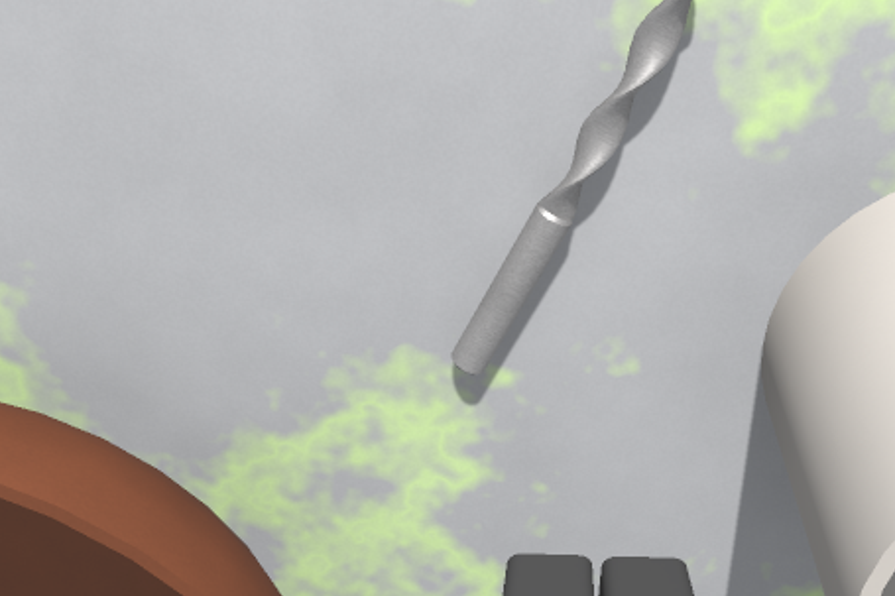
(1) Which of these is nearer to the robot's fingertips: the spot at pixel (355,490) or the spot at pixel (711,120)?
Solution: spot at pixel (711,120)
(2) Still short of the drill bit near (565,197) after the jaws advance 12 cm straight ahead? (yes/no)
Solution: No
